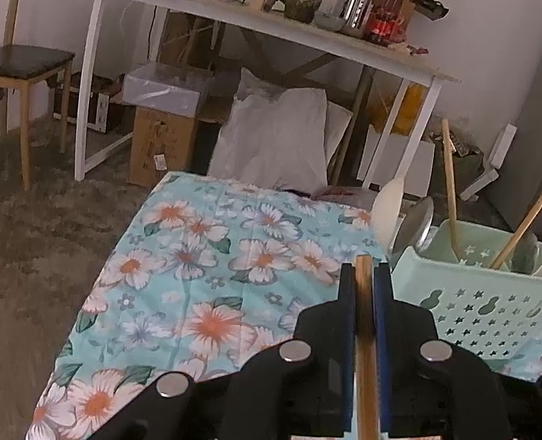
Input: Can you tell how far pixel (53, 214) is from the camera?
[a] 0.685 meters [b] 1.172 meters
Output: [b] 1.172 meters
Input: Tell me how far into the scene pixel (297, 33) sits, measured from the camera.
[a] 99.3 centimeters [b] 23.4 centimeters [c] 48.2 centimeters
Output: [a] 99.3 centimeters
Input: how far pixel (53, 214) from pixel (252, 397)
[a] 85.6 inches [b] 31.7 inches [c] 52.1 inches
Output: [c] 52.1 inches
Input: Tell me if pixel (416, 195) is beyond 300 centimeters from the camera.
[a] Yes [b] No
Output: [b] No
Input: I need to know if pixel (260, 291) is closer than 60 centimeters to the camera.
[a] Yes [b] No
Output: [a] Yes
